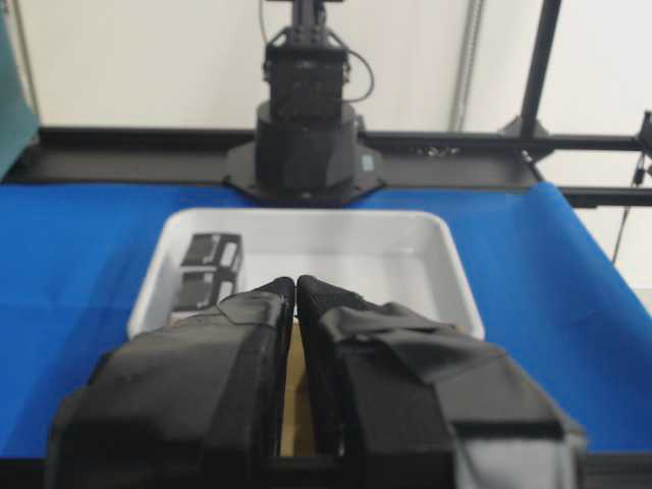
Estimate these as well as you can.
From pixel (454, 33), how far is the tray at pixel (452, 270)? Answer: About 807 millimetres
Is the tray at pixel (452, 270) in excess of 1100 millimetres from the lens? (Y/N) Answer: N
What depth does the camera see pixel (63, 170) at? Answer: About 671 millimetres
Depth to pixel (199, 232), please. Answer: About 575 millimetres
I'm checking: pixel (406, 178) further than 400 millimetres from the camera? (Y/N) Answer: Y
